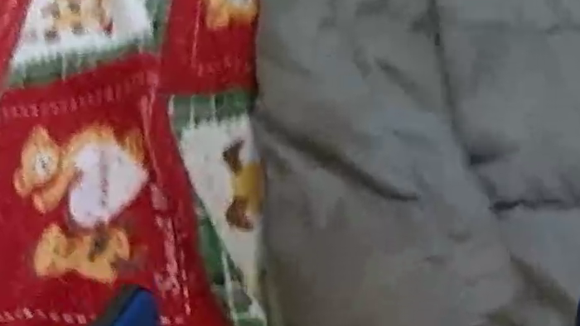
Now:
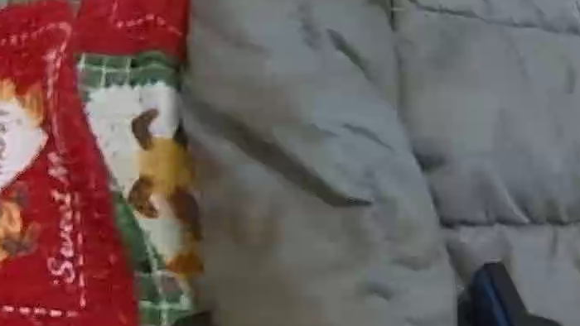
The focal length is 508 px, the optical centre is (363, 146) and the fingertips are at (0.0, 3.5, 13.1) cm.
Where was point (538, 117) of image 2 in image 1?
[573, 111]
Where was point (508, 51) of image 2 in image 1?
[542, 55]
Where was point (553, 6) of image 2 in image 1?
out of view
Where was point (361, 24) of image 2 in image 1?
[407, 48]
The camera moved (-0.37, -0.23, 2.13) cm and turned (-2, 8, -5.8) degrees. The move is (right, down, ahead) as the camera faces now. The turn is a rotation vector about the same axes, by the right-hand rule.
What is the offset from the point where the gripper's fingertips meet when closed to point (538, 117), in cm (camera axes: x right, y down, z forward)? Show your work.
In image 1: (573, 111)
Lens distortion: too large to triangulate
Depth by eye ≈ 14.5 cm
Right of the camera ≈ 5.2 cm
Down from the camera ≈ -0.9 cm
Offset = (right, down, depth) − fingertips = (5.2, -0.9, 14.5) − (0.0, 3.5, 13.1) = (5.2, -4.4, 1.4) cm
Would closing now pinch that exact spot? no
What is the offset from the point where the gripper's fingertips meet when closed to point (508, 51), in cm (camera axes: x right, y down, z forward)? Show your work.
In image 1: (542, 55)
Lens distortion: too large to triangulate
Depth by eye ≈ 15.7 cm
Right of the camera ≈ 4.7 cm
Down from the camera ≈ -3.1 cm
Offset = (right, down, depth) − fingertips = (4.7, -3.1, 15.7) − (0.0, 3.5, 13.1) = (4.7, -6.6, 2.6) cm
Would closing now pinch that exact spot? no
